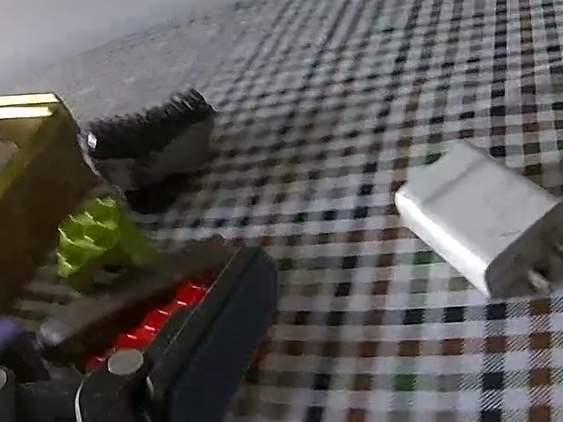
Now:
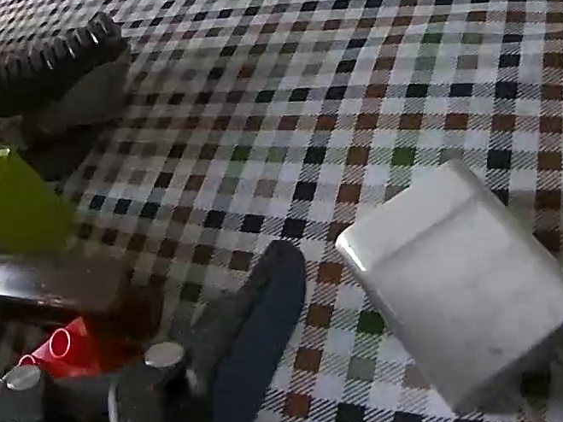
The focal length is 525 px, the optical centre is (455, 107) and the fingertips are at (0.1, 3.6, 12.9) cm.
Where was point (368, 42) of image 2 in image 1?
[397, 96]
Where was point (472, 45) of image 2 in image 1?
[472, 88]
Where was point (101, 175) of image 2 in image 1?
[197, 206]
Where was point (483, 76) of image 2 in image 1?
[481, 105]
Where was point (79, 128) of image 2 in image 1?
[174, 175]
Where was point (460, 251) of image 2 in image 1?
[476, 187]
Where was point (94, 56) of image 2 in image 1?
[188, 118]
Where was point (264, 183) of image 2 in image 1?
[335, 190]
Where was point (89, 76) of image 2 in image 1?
[184, 133]
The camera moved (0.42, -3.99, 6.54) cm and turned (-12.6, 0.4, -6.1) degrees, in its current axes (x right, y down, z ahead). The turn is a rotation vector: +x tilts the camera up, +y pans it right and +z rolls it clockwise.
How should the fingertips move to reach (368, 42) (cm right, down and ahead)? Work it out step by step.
Match in image 1: (397, 96)
Lens distortion: small
Corrected for the turn = (397, 96) rotated by (12.6, -0.4, 6.1) degrees = (399, -28)
Shift in y = -28 - 42 = -70 px
Pixels from centre = -28 - 107 = -135 px
Depth = (focal length * move down - pixels from centre * move ahead) / shift = (525 * (-3.99) - (-135) * 6.54) / (-70) = (-2094.75 - (-882.9)) / (-70) = -1211.85 / (-70) = 17.3 cm
Right of the camera = (x - centre x) * depth / focal length = (368 - 455) * 17.3 / 525 = -2.9 cm
Down from the camera = (y - centre y) * depth / focal length = (42 - 107) * 17.3 / 525 = -2.1 cm
Offset = (right, down, depth) - fingertips = (-2.9, -2.1, 17.3) - (0.1, 3.6, 12.9) = (-3.0, -5.7, 4.4) cm
Between the fingers? no
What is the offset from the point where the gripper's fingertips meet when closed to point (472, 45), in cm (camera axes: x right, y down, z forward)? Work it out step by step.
Match in image 1: (472, 88)
Lens distortion: small
Corrected for the turn = (472, 88) rotated by (12.6, -0.4, 6.1) degrees = (477, -28)
Shift in y = -28 - 45 = -73 px
Pixels from centre = -28 - 107 = -135 px
Depth = (focal length * move down - pixels from centre * move ahead) / shift = (525 * (-3.99) - (-135) * 6.54) / (-73) = (-2094.75 - (-882.9)) / (-73) = -1211.85 / (-73) = 16.6 cm
Right of the camera = (x - centre x) * depth / focal length = (472 - 455) * 16.6 / 525 = 0.5 cm
Down from the camera = (y - centre y) * depth / focal length = (45 - 107) * 16.6 / 525 = -2.0 cm
Offset = (right, down, depth) - fingertips = (0.5, -2.0, 16.6) - (0.1, 3.6, 12.9) = (0.4, -5.6, 3.7) cm
Between the fingers? no
